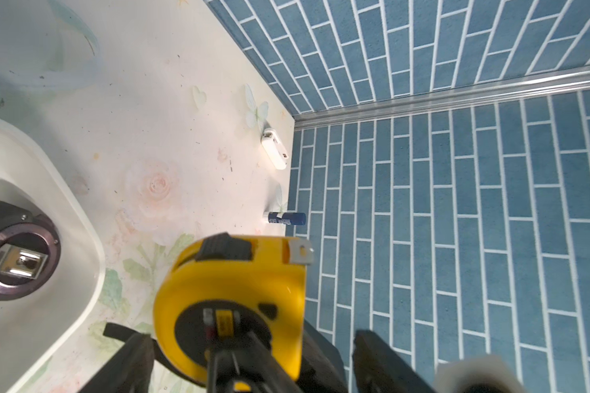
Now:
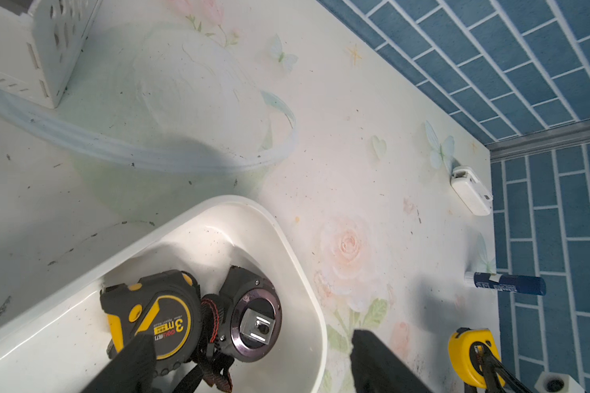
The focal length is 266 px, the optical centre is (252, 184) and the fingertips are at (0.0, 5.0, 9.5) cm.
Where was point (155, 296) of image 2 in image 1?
out of view
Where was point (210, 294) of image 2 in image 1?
out of view
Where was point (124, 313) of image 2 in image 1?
out of view
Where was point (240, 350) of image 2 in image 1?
out of view
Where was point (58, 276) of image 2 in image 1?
out of view
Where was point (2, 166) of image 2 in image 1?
out of view
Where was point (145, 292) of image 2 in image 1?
out of view
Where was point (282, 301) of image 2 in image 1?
[61, 236]
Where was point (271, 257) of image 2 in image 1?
[42, 190]
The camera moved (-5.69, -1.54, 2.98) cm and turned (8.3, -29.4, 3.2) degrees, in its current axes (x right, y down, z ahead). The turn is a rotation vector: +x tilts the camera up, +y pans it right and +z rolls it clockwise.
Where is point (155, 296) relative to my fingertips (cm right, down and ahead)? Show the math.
Same point in image 1: out of view, so can't triangulate
Depth by eye ≈ 18.7 cm
Right of the camera ≈ -6.8 cm
Down from the camera ≈ 7.3 cm
Offset = (right, down, depth) - fingertips = (-6.8, 7.3, 18.7) - (0.0, 5.0, 9.5) = (-6.8, 2.3, 9.2) cm
If I closed now, would that point be between the fingertips? no
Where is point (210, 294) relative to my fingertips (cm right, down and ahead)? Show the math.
Same point in image 1: out of view, so can't triangulate
Depth by eye ≈ 21.9 cm
Right of the camera ≈ -3.5 cm
Down from the camera ≈ 8.4 cm
Offset = (right, down, depth) - fingertips = (-3.5, 8.4, 21.9) - (0.0, 5.0, 9.5) = (-3.5, 3.4, 12.4) cm
If I closed now, would that point be between the fingertips? no
